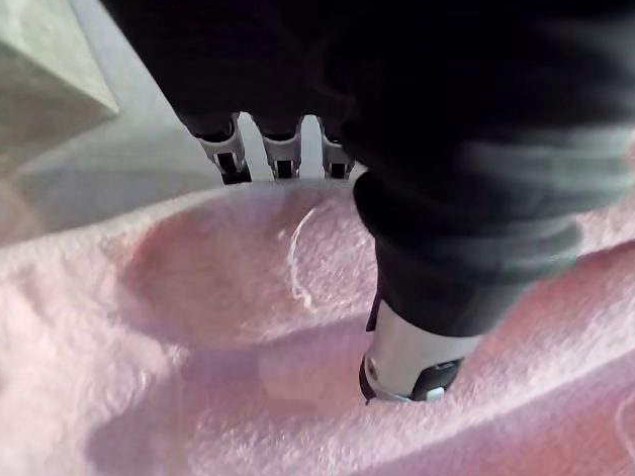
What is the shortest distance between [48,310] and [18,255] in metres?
0.023

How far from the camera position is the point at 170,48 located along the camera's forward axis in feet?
0.218

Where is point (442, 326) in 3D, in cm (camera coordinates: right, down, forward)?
(2.6, 1.8, 6.1)

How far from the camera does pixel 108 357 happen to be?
0.421ft

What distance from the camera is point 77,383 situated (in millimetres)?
118

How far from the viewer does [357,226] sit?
12.1cm

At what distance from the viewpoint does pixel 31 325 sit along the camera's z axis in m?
0.115

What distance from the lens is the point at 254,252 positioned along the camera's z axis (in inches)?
4.76

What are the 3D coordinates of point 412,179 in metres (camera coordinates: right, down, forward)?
(0.015, -0.009, 0.048)

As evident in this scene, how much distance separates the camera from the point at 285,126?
0.113 metres

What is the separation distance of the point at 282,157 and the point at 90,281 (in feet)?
0.300

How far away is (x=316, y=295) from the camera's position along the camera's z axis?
0.122 metres

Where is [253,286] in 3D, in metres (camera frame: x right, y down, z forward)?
(-0.026, 0.020, 0.123)

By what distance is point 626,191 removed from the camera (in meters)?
0.047

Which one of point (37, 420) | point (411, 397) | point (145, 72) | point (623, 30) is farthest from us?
point (145, 72)

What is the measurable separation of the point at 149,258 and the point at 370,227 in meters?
0.102

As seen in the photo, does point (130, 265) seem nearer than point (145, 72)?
Yes

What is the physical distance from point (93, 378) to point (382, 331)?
0.118 meters

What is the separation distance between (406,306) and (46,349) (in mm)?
138

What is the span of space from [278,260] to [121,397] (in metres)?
0.078

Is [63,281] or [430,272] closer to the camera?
[430,272]

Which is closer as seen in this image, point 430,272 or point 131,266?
point 430,272

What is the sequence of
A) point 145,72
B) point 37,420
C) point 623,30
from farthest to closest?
point 145,72 → point 37,420 → point 623,30
